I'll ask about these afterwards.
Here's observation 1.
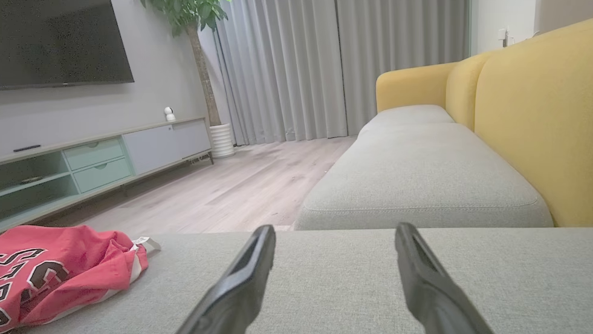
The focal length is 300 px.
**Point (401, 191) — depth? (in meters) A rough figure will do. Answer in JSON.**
{"result_m": 0.7}

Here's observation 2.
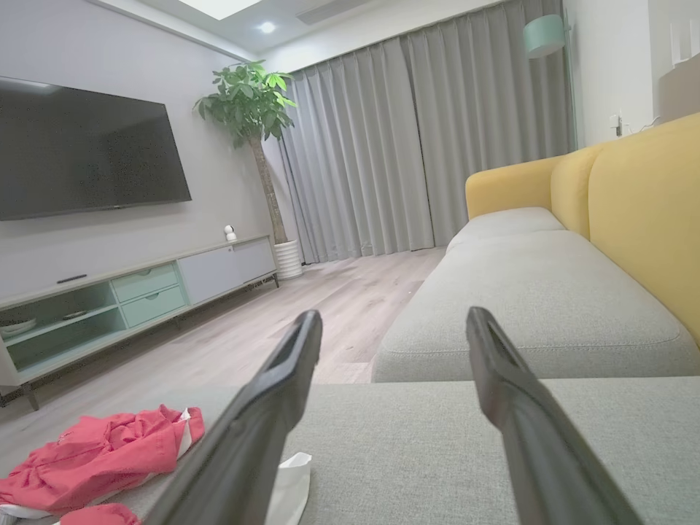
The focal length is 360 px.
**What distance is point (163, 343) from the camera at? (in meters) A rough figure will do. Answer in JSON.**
{"result_m": 2.3}

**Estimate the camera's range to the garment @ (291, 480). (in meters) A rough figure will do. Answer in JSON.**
{"result_m": 0.3}

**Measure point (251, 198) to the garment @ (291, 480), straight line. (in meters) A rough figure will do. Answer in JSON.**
{"result_m": 3.7}

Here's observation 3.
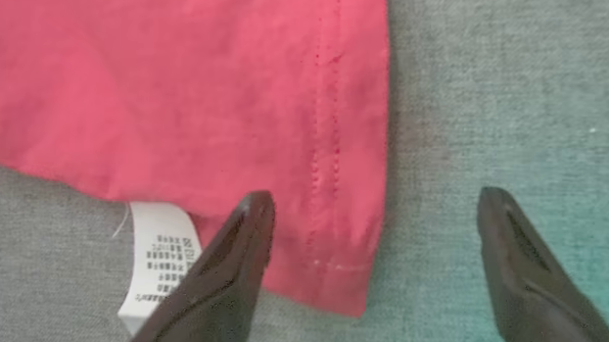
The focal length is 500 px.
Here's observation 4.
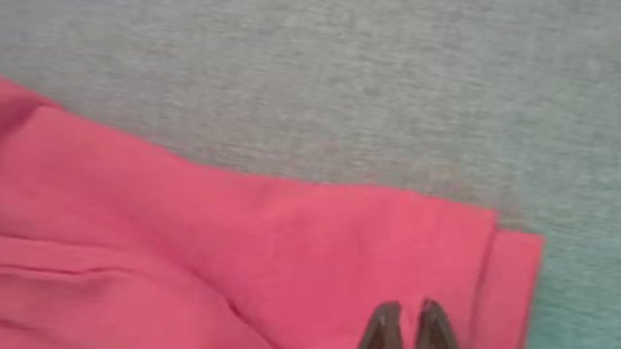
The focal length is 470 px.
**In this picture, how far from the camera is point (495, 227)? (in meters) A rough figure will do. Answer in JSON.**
{"result_m": 0.1}

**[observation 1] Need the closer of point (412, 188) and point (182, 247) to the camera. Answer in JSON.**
{"result": "point (182, 247)"}

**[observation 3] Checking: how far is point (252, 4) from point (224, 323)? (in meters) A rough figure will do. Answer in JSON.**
{"result_m": 0.1}

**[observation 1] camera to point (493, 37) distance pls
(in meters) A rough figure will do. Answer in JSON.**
{"result_m": 2.2}

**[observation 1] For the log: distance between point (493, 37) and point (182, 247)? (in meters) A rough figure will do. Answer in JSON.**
{"result_m": 2.6}

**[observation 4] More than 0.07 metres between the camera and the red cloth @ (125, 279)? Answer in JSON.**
{"result": true}

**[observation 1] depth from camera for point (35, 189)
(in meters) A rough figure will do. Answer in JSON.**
{"result_m": 1.9}

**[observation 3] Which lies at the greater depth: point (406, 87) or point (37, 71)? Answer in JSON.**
{"result": "point (37, 71)"}

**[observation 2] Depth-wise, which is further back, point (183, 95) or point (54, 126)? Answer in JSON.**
{"result": "point (183, 95)"}

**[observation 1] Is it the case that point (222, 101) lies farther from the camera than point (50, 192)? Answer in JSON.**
{"result": true}

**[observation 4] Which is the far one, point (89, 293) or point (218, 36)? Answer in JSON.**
{"result": "point (218, 36)"}

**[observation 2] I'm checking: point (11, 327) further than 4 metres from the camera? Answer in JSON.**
{"result": false}

